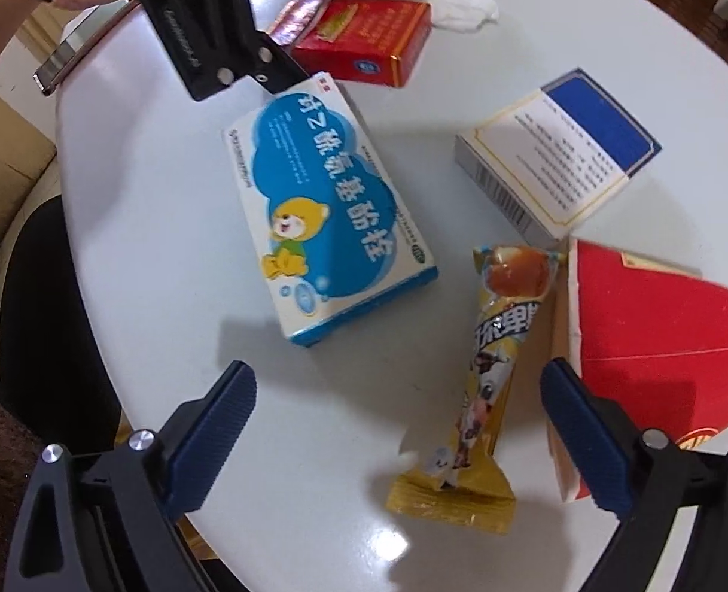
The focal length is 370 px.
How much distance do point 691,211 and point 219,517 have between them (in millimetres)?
274

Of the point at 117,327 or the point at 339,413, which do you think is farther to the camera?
the point at 117,327

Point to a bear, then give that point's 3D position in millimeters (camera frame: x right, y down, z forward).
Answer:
(298, 219), at (-25, -29, 138)

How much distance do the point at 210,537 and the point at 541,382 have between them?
16.3cm

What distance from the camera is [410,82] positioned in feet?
0.548

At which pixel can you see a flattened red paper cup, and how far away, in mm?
(662,345), 86 mm

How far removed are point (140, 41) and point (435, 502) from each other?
0.395m

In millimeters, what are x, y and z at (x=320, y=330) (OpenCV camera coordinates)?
(-16, 13, 135)

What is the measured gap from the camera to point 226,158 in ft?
0.577

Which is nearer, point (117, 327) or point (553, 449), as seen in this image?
point (553, 449)

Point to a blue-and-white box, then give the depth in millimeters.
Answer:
[562, 154], 126 millimeters

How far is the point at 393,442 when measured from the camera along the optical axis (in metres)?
0.135

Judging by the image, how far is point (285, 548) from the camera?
13.2cm

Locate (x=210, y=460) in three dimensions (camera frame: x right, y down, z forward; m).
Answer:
(-0.040, 0.043, 0.082)

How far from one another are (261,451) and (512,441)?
10.2cm

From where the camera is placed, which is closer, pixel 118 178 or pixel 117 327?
pixel 117 327

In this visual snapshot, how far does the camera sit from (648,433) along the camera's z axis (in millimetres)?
63

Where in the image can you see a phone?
[70,55]

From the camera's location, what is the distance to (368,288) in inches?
5.04

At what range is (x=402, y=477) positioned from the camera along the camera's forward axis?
0.353ft

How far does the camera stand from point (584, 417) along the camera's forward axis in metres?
0.078

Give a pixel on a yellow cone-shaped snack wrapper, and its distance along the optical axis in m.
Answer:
(489, 381), 0.103 m
